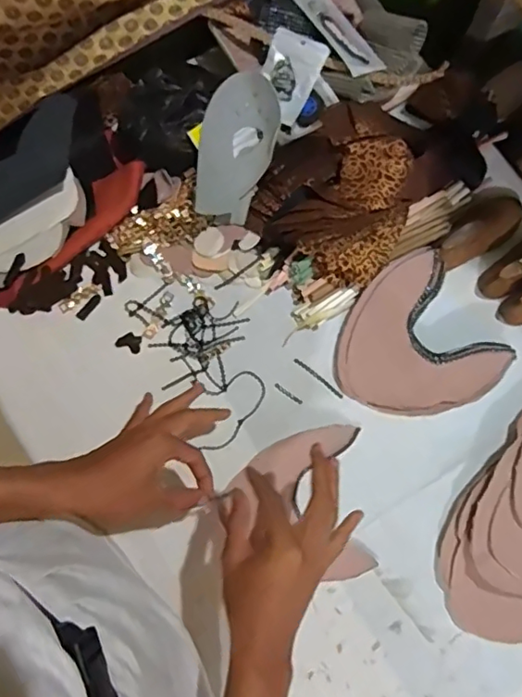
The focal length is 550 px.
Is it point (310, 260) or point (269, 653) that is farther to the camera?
point (310, 260)

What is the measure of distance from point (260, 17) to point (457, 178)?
0.315 m

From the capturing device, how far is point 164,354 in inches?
25.56

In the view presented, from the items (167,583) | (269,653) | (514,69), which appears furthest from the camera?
(514,69)

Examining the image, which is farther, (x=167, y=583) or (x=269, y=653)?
(x=167, y=583)

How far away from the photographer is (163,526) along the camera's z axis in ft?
1.984

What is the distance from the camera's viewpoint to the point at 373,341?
2.078ft

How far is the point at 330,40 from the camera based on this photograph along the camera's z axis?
0.662 meters

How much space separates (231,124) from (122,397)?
0.344 m

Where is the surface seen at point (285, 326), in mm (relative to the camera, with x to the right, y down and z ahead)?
(29, -26, 657)

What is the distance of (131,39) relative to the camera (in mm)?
666

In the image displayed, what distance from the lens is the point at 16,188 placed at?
0.629 meters

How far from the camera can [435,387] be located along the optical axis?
2.041 ft

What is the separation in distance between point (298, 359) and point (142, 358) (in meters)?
0.185

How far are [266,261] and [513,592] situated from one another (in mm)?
448

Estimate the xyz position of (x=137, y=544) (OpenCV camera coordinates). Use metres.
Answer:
(-0.135, 0.214, 0.597)

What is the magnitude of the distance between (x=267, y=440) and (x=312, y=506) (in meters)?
0.175

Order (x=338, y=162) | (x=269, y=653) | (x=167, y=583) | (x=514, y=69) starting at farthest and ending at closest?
(x=514, y=69) → (x=338, y=162) → (x=167, y=583) → (x=269, y=653)

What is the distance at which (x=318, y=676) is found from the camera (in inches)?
22.83

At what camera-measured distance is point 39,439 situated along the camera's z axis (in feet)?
2.073

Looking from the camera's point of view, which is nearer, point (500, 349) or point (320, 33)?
point (500, 349)

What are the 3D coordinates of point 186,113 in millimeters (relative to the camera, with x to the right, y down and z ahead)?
(-85, -269, 626)

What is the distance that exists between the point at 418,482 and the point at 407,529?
53mm
